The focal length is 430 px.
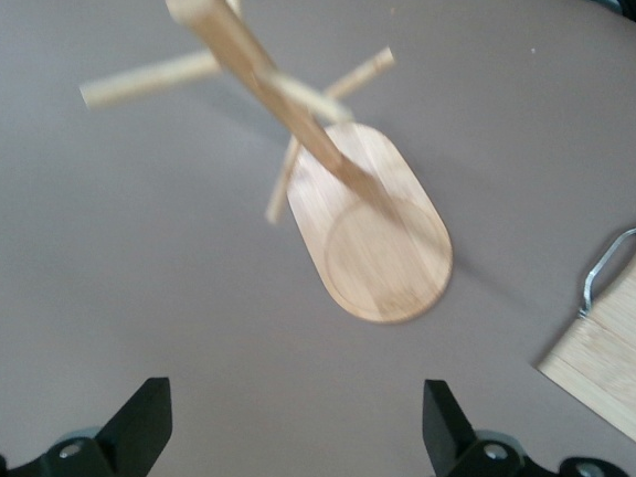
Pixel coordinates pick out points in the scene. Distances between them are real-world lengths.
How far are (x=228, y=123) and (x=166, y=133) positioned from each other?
0.280ft

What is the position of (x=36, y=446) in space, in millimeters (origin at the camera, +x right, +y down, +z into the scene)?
(-358, 265, 544)

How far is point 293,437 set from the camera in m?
0.46

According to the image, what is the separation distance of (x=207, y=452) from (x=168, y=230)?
262 mm

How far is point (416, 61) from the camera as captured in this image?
1.513 feet

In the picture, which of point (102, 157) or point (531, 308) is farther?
point (102, 157)

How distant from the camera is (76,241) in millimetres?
557

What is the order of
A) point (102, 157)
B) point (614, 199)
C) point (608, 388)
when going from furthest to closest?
point (102, 157)
point (614, 199)
point (608, 388)

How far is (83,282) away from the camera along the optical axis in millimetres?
548

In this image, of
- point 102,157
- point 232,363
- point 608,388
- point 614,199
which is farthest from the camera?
point 102,157

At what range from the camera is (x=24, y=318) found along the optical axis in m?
0.57

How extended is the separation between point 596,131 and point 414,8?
23.0 centimetres

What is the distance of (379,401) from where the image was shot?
438mm

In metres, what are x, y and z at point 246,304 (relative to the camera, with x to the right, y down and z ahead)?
(-0.081, 0.075, 0.486)

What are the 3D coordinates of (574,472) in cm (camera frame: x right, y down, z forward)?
(5.9, 5.4, 9.6)

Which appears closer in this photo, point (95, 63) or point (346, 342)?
point (346, 342)

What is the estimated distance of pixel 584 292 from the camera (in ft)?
1.30

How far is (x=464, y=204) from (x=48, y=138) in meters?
0.55

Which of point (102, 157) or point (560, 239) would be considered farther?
point (102, 157)

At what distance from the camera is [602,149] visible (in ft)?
1.33

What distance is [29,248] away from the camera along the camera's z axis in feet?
1.89

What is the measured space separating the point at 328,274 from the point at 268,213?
9.8cm

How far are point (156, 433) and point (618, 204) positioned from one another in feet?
1.43
